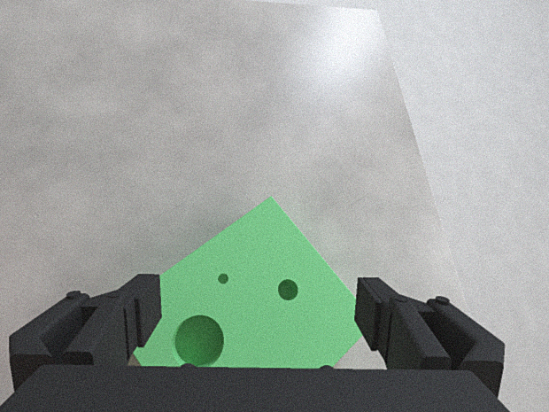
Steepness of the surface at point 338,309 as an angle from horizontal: 0°
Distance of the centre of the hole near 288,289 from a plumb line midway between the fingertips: 28 mm
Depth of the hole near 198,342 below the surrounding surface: 19 mm
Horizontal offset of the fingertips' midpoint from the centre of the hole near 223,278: 20 mm
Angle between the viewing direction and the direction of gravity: 23°
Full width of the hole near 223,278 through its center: 7 mm
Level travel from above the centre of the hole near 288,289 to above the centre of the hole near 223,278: 42 mm
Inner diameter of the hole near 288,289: 13 mm
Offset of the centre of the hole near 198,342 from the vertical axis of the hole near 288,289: 63 mm
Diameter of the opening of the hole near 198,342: 30 mm
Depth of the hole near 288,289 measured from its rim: 13 mm
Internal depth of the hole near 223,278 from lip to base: 4 mm
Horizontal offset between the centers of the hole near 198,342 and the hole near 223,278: 39 mm
